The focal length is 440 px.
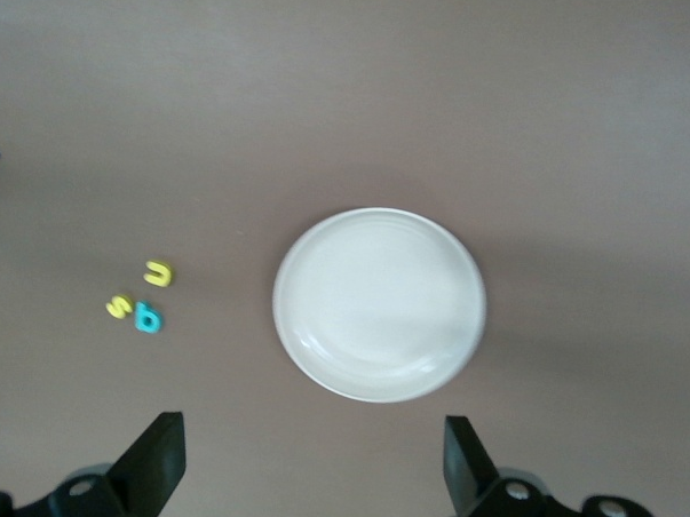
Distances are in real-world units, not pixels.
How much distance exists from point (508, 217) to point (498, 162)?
0.052 metres

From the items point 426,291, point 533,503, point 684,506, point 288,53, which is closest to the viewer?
point 533,503

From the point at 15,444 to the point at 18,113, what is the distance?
39.7cm

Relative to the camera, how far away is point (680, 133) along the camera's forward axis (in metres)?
0.380

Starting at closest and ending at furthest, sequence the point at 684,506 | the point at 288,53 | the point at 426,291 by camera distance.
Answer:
1. the point at 288,53
2. the point at 426,291
3. the point at 684,506

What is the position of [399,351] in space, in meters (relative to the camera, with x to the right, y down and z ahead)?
(0.057, 0.096, 0.454)

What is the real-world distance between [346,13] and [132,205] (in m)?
0.273

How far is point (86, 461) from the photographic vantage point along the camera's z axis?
1.766 ft

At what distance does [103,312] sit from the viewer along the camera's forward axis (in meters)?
0.480

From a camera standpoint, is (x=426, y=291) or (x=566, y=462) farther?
(x=566, y=462)

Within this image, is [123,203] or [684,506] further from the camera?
[684,506]

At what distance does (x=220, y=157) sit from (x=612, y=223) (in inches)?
14.64

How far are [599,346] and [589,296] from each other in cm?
5.4

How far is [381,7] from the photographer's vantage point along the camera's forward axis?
37.6 centimetres

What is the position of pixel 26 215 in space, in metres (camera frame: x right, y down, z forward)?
(-0.330, -0.044, 0.457)

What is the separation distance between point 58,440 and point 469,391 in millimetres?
492

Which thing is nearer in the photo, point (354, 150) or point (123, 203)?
point (354, 150)

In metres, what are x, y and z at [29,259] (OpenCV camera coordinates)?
(-0.337, 0.001, 0.470)

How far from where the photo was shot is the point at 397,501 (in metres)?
0.511

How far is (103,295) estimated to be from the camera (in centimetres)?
47.4

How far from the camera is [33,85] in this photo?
0.422 metres

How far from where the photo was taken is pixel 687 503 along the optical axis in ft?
1.550

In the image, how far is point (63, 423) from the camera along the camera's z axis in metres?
0.525
